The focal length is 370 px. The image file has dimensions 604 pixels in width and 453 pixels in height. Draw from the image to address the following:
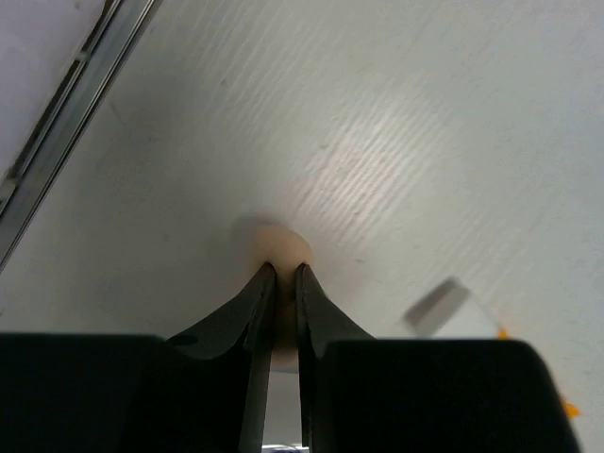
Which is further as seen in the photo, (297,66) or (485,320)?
(485,320)

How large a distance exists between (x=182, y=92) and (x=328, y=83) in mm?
64

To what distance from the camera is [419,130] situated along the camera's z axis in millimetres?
174

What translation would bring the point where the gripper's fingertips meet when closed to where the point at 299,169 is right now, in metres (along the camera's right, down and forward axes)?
(0.005, -0.046, 0.022)

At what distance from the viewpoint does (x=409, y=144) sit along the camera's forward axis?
17.5 cm

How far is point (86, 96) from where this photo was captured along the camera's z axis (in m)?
0.154

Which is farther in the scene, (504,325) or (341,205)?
(504,325)

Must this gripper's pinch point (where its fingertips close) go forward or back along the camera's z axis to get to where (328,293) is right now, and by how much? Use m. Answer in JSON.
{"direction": "forward", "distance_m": 0.038}

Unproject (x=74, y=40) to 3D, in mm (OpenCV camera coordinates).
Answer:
(-90, -76, 145)

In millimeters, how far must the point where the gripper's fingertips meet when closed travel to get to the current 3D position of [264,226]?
35

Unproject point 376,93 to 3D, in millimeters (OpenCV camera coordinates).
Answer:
(34, -63, 167)

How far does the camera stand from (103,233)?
168 millimetres

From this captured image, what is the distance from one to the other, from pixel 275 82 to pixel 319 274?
0.092m

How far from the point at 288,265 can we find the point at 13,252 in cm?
12.5

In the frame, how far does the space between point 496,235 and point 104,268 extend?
196 mm

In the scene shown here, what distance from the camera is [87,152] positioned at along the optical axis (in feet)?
0.523

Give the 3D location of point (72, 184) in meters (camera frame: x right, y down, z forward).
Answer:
(-0.102, -0.021, 0.162)

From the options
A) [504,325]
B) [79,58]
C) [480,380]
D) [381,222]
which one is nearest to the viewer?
[480,380]

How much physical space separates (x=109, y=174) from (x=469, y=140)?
0.551 feet

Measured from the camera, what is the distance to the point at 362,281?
188 mm

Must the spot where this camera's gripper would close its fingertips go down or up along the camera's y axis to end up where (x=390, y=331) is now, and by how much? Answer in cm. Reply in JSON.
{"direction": "down", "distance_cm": 3.7}

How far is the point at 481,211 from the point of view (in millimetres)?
187

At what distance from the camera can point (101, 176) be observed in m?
0.162

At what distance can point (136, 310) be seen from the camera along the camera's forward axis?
0.178 metres

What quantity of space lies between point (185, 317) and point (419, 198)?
12.9cm

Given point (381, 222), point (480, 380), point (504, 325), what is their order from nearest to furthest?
point (480, 380) → point (381, 222) → point (504, 325)

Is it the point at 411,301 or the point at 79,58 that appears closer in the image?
the point at 79,58
